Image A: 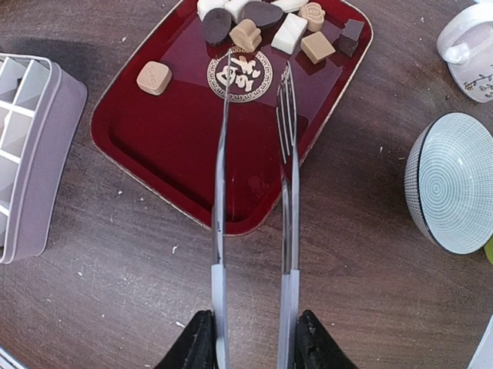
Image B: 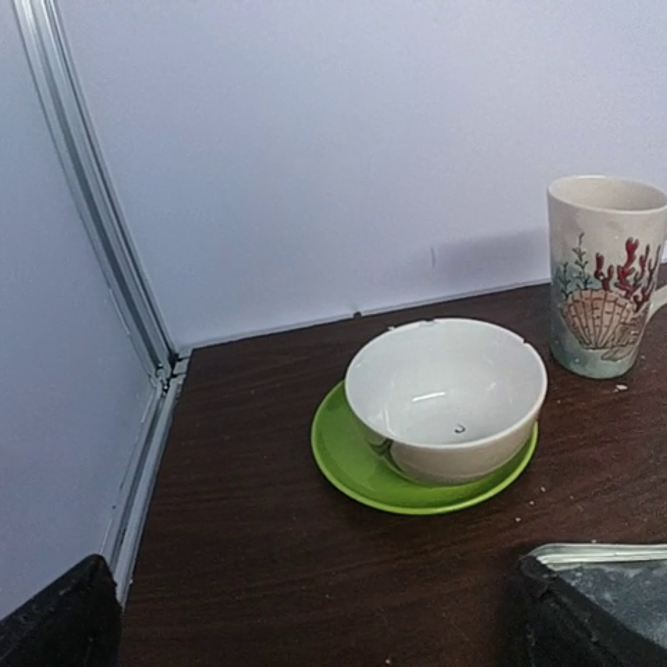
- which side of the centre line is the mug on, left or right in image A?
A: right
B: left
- A: right
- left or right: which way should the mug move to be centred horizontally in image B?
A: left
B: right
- A: left
